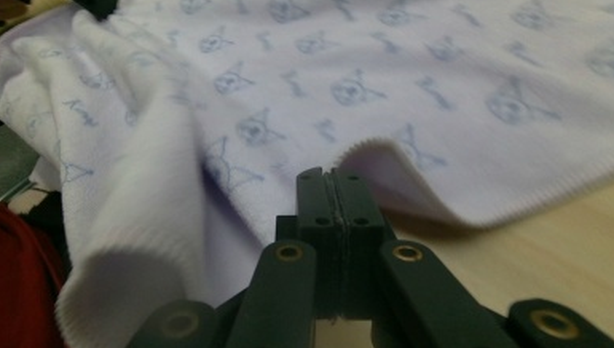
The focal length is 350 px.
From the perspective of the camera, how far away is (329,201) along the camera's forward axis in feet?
0.298

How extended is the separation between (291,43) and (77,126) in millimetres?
144

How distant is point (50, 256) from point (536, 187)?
28.4 cm

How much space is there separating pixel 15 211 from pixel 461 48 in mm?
347

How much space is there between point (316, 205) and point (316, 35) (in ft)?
0.602

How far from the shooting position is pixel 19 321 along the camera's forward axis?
19.2 centimetres

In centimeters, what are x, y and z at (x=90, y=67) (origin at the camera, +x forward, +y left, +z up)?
(25.2, 16.2, 7.9)

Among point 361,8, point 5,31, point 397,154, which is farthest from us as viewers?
point 5,31

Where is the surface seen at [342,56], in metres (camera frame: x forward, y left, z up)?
(0.223, -0.022, 0.075)

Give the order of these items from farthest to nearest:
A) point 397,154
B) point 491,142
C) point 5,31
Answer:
point 5,31 → point 491,142 → point 397,154

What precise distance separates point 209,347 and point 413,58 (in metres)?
0.208

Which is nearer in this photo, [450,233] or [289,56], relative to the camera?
[450,233]

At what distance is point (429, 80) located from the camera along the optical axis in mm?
206

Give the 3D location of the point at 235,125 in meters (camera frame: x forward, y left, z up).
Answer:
(0.187, 0.039, 0.026)

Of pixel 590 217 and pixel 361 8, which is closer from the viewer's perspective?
pixel 590 217

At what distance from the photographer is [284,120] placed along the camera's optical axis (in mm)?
191

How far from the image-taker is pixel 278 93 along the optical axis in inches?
8.22

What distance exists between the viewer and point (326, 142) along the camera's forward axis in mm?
180

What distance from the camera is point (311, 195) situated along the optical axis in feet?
0.302

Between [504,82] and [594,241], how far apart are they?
0.313ft

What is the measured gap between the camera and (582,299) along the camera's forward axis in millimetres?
134

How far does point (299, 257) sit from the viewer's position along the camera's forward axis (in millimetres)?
69
